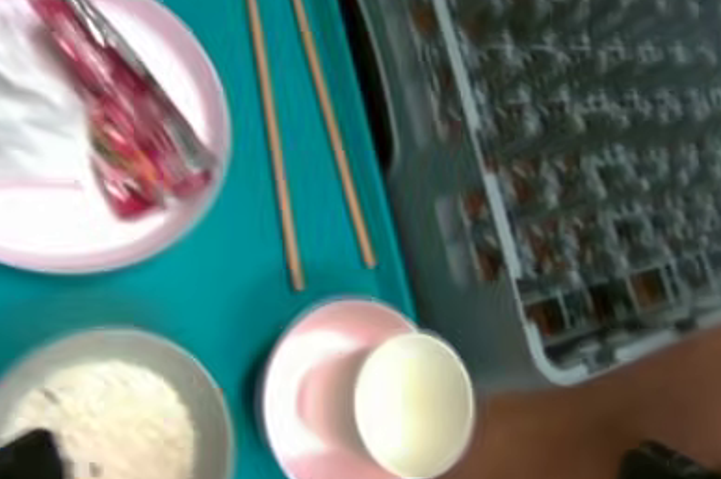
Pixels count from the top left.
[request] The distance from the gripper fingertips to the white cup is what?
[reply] 24.9 cm
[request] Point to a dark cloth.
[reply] I can't find the dark cloth in this picture.
